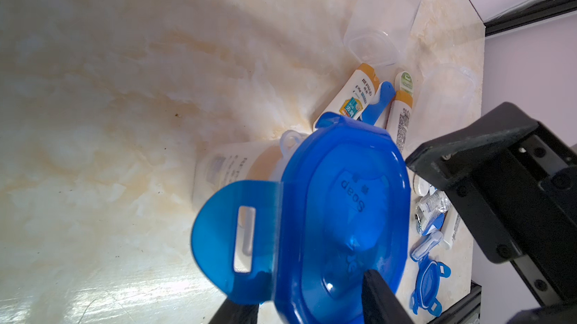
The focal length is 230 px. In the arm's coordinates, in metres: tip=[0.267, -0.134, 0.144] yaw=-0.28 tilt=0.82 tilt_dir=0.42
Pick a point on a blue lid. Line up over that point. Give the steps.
Blue lid: at (339, 227)
Spot straight below the gripper: (308, 285)
Error right in the image ≈ 0.007 m
Error up in the image ≈ 0.023 m
Image right, in the arm's axes = (cos(yaw), sin(yaw)) = (cos(-0.28), sin(-0.28)) = (0.961, -0.276)
Image up, in the arm's axes = (-sin(yaw), cos(yaw)) = (0.276, 0.961)
Move = error right · image right + error up · image up = 0.007 · (0.961, -0.276) + 0.023 · (0.276, 0.961) = (0.013, 0.020) m
New position = tip + move = (0.267, -0.134) + (0.013, 0.020) = (0.280, -0.114) m
Distance to move = √(0.013² + 0.020²) = 0.024 m
Already lined up (within 0.02 m)? 0.024 ≥ 0.02, so no
